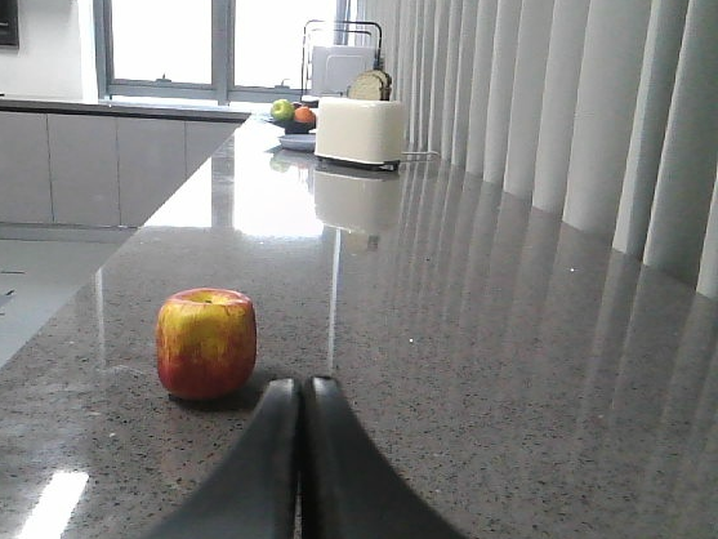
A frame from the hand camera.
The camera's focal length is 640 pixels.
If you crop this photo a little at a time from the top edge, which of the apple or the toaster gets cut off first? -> The toaster.
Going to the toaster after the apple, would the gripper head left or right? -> Right.
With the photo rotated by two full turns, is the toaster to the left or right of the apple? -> Right.
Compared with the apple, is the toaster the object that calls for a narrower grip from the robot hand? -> No.
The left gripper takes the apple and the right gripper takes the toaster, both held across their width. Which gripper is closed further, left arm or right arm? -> Left arm.
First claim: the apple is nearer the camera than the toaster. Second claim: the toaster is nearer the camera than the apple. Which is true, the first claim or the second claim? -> The first claim.
